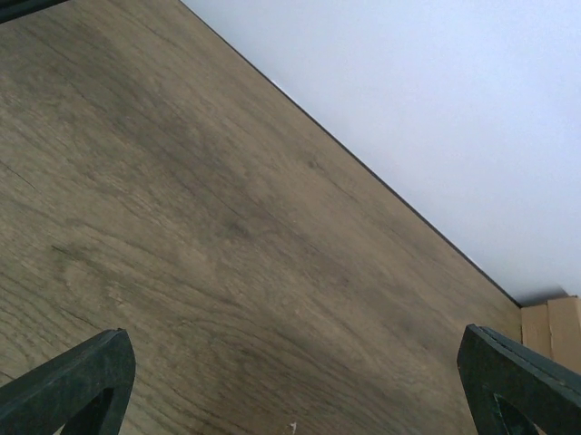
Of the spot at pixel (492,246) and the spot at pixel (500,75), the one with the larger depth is the spot at pixel (492,246).
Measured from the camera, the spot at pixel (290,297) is 43.9cm away.
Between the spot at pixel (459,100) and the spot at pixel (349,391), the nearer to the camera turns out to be the spot at pixel (349,391).
